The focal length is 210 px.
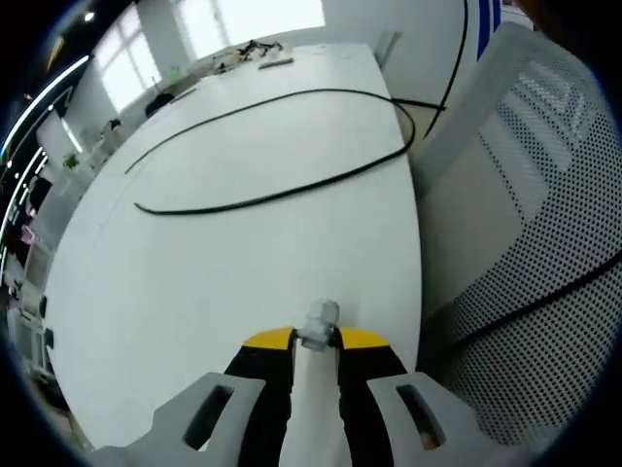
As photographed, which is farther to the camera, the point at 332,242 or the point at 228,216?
the point at 228,216

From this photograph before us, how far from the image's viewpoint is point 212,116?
420mm

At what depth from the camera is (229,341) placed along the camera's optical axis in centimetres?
14.5

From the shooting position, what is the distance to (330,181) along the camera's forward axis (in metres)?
0.222

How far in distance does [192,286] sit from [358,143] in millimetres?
268

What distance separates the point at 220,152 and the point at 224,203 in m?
0.134

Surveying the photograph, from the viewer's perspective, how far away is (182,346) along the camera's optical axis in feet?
0.468

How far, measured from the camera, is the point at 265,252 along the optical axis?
0.187 m

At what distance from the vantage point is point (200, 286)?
0.175 m

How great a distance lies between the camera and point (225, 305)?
0.163 meters

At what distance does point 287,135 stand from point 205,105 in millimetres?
465

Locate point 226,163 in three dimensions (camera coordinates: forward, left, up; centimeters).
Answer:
(27.6, 13.1, 10.7)

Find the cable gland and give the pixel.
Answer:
(319, 322)

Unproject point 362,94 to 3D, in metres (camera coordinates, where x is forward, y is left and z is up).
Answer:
(0.363, -0.103, 0.304)

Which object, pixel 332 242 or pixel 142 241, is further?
pixel 142 241

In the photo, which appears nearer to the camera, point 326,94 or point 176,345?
point 176,345

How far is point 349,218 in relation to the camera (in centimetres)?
19.5

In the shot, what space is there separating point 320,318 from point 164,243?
0.722 ft
